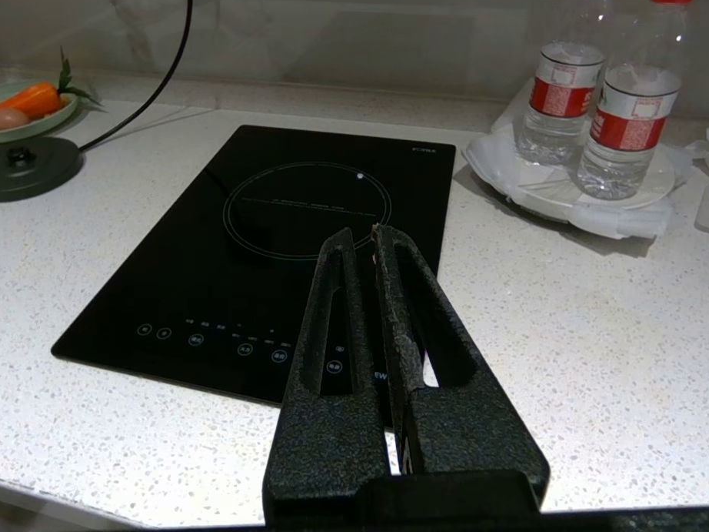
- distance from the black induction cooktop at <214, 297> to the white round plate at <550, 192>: 36.9 centimeters
